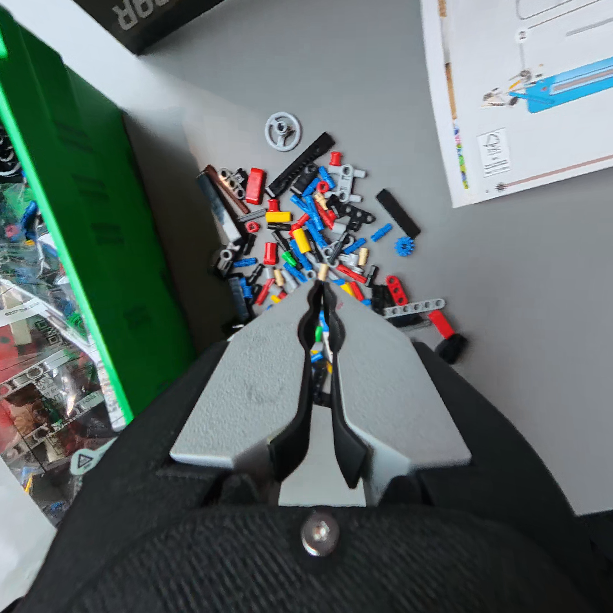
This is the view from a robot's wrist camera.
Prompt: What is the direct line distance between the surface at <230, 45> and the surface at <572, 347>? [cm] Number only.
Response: 31.7

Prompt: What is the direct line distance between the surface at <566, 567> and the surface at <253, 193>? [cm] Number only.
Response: 22.1

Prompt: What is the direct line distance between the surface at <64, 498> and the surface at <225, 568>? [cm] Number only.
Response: 20.3

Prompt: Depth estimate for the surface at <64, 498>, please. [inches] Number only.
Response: 7.4

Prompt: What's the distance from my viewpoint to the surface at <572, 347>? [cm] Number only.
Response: 22.7

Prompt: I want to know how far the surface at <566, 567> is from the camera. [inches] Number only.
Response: 1.8

